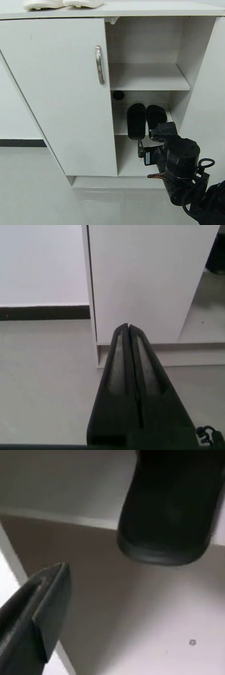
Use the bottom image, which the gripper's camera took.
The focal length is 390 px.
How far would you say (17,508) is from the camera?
13.95 inches

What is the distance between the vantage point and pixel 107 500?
34.2 cm

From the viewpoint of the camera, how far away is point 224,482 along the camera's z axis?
30.9 centimetres

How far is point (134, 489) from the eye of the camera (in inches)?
12.48

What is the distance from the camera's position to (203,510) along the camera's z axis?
0.292 m

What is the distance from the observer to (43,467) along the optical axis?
0.381 meters

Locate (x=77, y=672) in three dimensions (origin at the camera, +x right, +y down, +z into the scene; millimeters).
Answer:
(-42, 134, 477)

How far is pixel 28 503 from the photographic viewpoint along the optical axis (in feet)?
1.168

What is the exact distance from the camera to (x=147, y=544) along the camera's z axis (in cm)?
28.6

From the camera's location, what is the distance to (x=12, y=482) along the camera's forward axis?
1.215 feet

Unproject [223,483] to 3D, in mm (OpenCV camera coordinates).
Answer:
(89, -64, 307)

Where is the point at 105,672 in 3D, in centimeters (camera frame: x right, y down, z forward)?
(-0.8, 13.3, 47.0)
